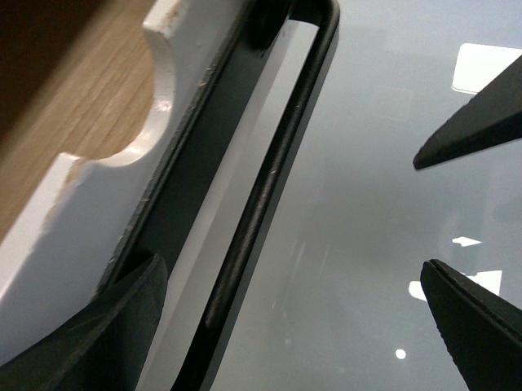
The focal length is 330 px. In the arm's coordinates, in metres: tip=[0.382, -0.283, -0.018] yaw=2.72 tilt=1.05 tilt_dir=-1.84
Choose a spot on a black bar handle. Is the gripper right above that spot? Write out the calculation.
Black bar handle: at (261, 196)
Where the gripper would land: (322, 332)
Offset right in the picture ≈ -0.006 m
Offset up in the picture ≈ 0.018 m
Picture right, in the arm's axes = (cos(yaw), sin(yaw)) = (cos(2.72), sin(2.72)) = (-0.912, 0.409)
Picture up, in the arm's axes = (-sin(yaw), cos(yaw)) = (-0.409, -0.912)
Move = offset right × picture right + offset up × picture up = -0.006 × (-0.912, 0.409) + 0.018 × (-0.409, -0.912) = (-0.002, -0.019) m
New position = tip + move = (0.382, -0.283) + (-0.002, -0.019) = (0.380, -0.302) m
Length of the move = √((-0.002)² + (-0.019)²) = 0.019 m
Lined up (within 0.02 m)? 0.019 < 0.02, so yes
